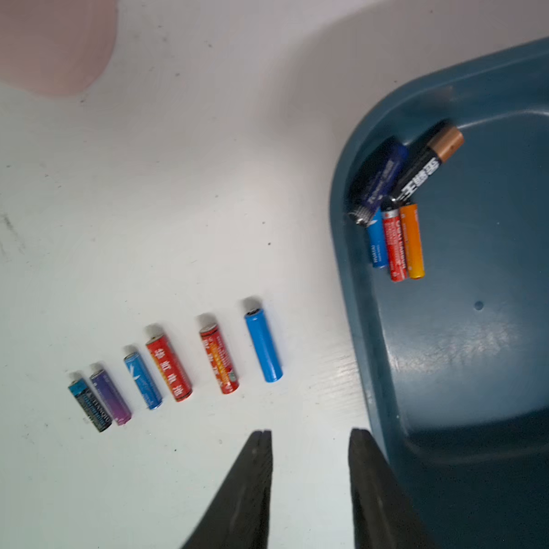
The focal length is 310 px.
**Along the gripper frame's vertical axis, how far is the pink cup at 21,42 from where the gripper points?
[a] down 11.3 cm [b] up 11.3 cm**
b

